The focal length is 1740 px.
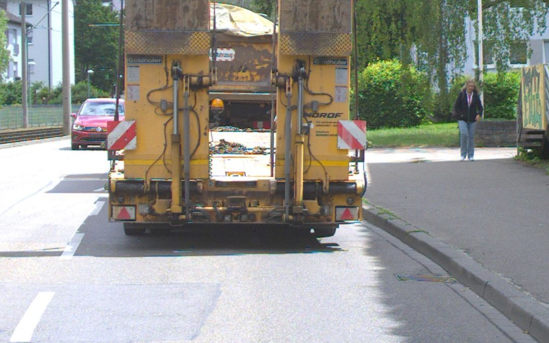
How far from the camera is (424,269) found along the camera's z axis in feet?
52.6

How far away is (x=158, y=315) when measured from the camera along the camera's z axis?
41.2 ft

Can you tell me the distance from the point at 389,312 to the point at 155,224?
15.0ft

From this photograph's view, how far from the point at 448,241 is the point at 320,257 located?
1.31 metres

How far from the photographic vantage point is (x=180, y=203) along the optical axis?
1691 centimetres

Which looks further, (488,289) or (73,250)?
(73,250)

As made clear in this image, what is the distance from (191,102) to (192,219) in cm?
111

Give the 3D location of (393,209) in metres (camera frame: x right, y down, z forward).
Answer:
(1.59, 0.50, 23.33)

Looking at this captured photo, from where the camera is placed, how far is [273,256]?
17521 mm

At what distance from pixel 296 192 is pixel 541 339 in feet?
19.2

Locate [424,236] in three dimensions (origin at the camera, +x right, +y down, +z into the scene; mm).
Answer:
(1581, 689, 18463)

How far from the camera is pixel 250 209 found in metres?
17.1

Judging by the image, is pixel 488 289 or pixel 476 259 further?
pixel 476 259

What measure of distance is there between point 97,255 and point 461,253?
11.9 ft

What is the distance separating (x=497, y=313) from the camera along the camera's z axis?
1281 centimetres

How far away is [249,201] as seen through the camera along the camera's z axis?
1699 cm

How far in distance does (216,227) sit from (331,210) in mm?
1128

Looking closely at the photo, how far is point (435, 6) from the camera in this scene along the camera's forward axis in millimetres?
49595

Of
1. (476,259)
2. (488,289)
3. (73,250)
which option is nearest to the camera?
(488,289)

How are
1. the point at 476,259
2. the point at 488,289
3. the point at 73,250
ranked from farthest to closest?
1. the point at 73,250
2. the point at 476,259
3. the point at 488,289

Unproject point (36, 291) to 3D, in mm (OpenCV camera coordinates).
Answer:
(-1933, 965, 14198)

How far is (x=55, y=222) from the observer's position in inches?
859
